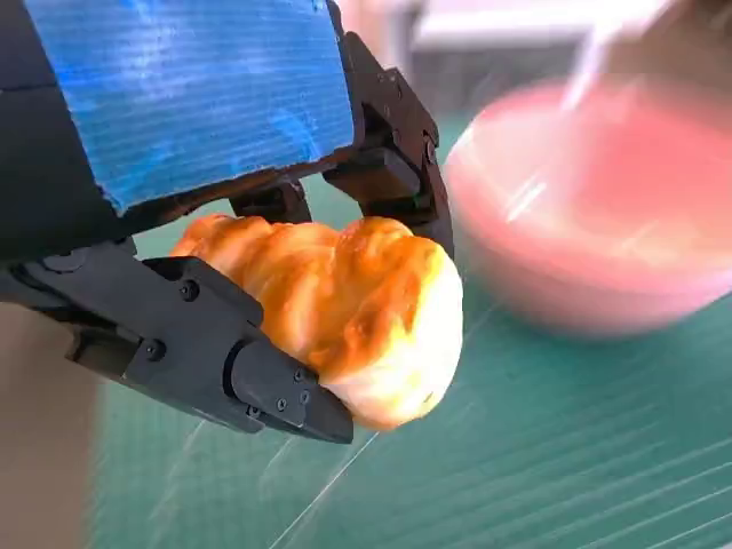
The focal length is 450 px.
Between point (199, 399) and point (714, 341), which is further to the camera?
point (714, 341)

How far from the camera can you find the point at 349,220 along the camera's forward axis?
0.427 m

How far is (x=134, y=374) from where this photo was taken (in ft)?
0.237

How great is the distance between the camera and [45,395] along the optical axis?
28.5cm

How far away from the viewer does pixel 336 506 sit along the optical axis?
0.794ft

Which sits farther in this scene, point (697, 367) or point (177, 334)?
point (697, 367)

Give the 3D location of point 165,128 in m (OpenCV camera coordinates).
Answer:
(-0.026, -0.019, 0.058)

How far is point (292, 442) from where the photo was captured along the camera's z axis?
26.8 cm

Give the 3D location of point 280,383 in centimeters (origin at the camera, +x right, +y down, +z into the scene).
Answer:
(-1.8, 2.3, 9.6)

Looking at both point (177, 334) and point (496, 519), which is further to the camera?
point (496, 519)

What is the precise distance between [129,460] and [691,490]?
1.048 feet

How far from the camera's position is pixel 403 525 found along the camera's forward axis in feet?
0.771

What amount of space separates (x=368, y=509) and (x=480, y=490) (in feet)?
0.208

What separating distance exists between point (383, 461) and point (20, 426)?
221 mm

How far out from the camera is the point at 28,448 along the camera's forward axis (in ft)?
0.851

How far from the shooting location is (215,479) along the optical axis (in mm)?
252

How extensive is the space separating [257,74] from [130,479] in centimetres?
26.1
